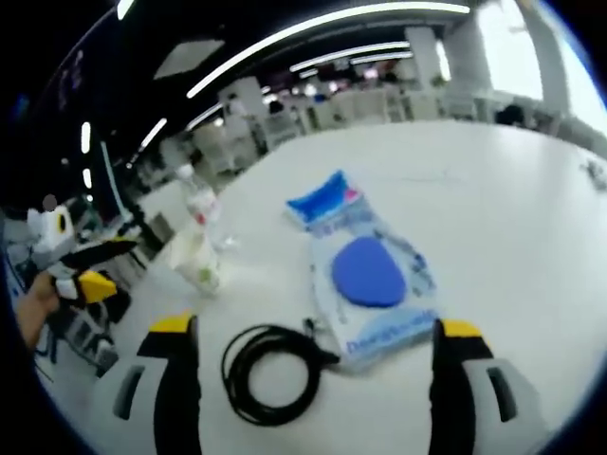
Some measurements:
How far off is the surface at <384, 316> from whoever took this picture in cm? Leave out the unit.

17.6

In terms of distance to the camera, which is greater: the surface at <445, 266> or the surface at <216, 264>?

surface at <216, 264>

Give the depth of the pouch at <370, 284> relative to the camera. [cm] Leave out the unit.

20.6

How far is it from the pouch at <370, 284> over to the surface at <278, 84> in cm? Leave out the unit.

387.2

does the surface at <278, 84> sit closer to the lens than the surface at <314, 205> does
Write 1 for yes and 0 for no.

0

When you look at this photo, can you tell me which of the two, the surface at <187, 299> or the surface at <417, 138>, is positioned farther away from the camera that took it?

surface at <417, 138>

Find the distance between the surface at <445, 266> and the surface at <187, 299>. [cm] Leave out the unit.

39.5

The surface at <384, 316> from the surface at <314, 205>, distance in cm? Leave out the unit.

23.4

